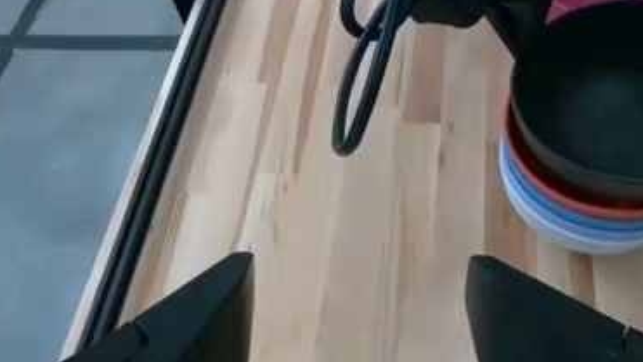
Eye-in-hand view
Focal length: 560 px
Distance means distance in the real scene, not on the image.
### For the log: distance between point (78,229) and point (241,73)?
1190 millimetres.

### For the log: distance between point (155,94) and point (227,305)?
1887 millimetres.

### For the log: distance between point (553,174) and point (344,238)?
200 millimetres.

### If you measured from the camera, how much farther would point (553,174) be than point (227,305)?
299 millimetres.

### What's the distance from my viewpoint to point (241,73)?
648 millimetres.

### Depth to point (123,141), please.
1781 millimetres.

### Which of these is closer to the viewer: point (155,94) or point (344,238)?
Point (344,238).

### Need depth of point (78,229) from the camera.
1630 millimetres.

